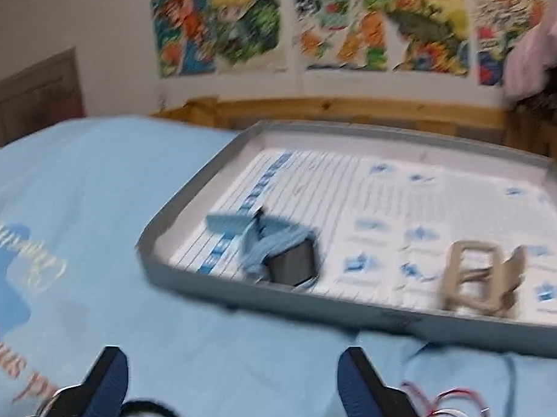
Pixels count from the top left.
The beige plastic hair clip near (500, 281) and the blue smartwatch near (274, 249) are 138 millimetres apart.
